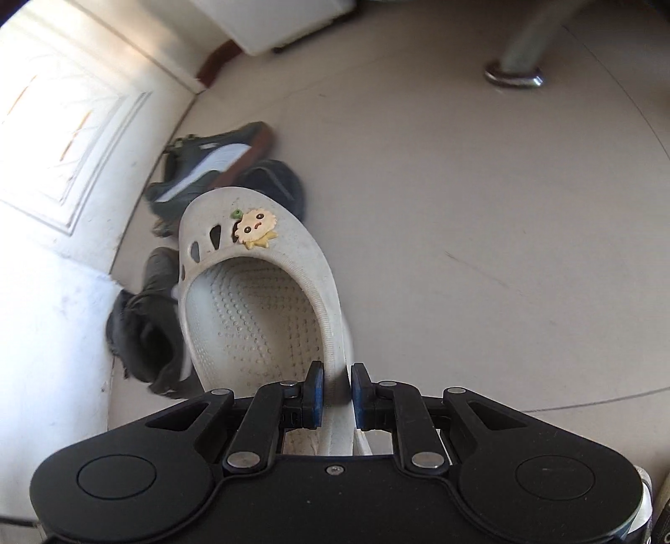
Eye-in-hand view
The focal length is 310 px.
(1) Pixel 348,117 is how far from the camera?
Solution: 444 mm
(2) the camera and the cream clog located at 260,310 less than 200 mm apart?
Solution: yep
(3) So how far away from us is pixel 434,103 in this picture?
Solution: 368 mm
